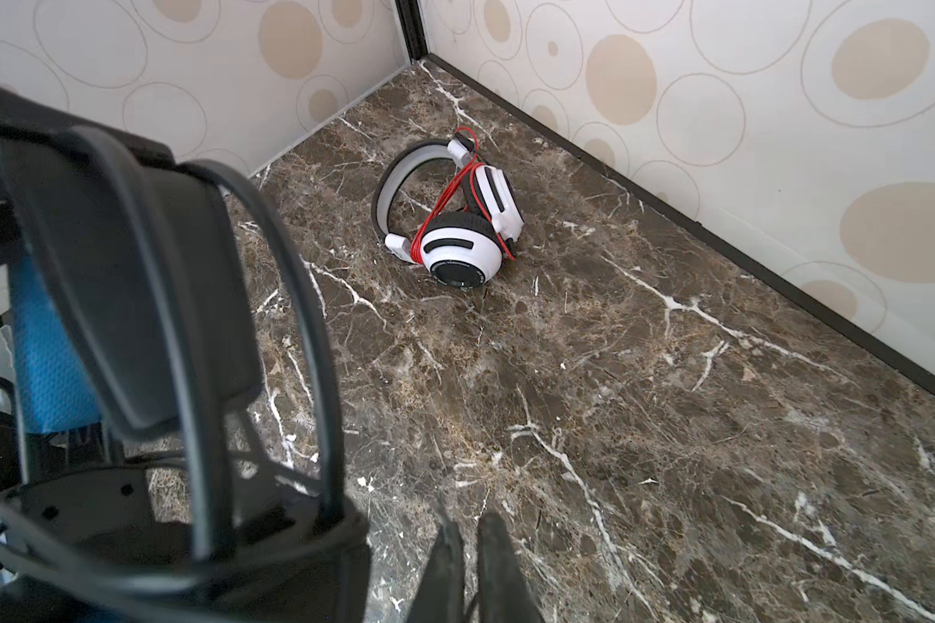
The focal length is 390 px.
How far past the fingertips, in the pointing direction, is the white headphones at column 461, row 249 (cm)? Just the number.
35.3
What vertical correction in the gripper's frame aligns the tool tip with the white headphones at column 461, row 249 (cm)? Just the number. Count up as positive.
-5.2
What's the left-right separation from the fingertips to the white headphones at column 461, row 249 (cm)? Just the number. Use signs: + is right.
-0.6
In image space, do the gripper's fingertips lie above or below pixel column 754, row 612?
above
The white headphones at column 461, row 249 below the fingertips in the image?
no
